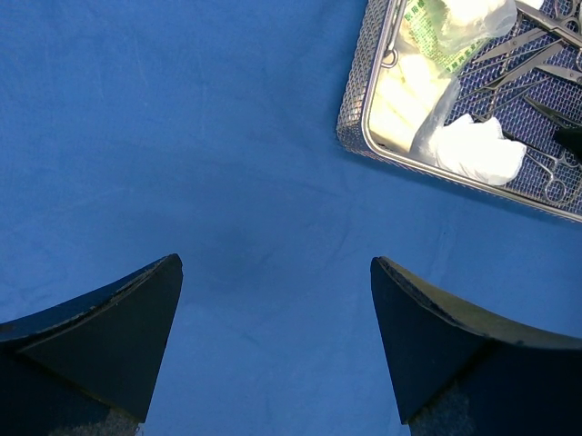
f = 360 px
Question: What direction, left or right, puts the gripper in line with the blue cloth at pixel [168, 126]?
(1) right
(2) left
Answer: (2) left

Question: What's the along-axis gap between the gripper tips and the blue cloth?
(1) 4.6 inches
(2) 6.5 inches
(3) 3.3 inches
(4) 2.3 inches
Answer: (2) 6.5 inches

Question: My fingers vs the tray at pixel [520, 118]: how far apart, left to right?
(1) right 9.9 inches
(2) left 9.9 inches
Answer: (1) right 9.9 inches

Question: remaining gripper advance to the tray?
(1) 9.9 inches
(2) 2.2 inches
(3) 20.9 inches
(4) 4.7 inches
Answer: (1) 9.9 inches

